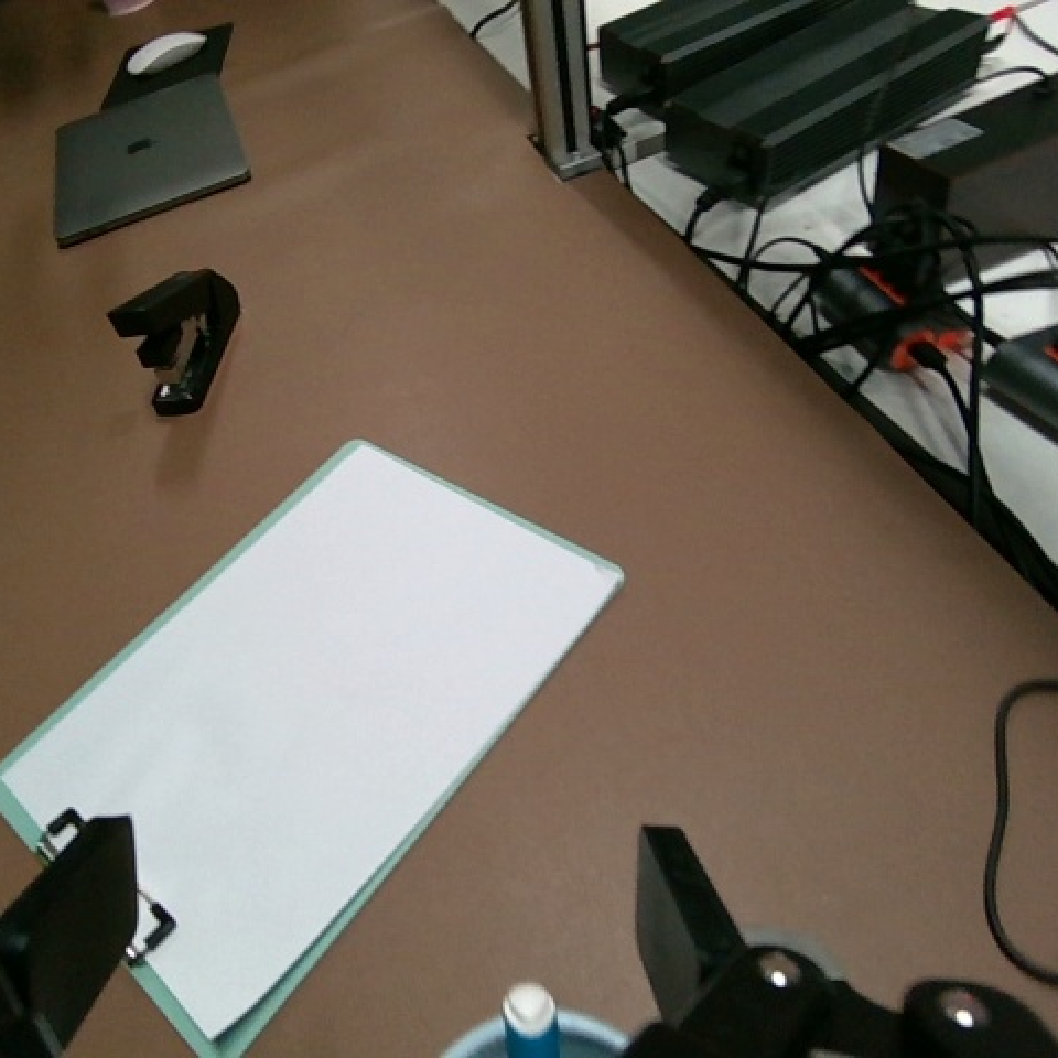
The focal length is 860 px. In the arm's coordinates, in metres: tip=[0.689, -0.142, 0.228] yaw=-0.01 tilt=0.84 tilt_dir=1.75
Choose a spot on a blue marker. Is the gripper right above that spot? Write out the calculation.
Blue marker: at (530, 1021)
Spot straight below the gripper: (543, 1046)
Gap right in the image ~ 0.009 m
Gap up in the image ~ -0.011 m (as if seen from straight overhead; perspective puts the point's pixel above the landing spot)
Image right, in the arm's axes = (cos(yaw), sin(yaw)) = (cos(-0.01), sin(-0.01)) = (1.000, -0.010)
Image up, in the arm's axes = (-sin(yaw), cos(yaw)) = (0.010, 1.000)
Move = gap right * image right + gap up * image up = 0.009 * (1.000, -0.010) + (-0.011) * (0.010, 1.000) = (0.009, -0.011) m
Goal = tip + move = (0.689, -0.142) + (0.009, -0.011) = (0.698, -0.153) m
Length of the move = sqrt(0.009**2 + (-0.011)**2) = 0.014 m
Lined up (within 0.02 m)? 0.014 < 0.02, so yes
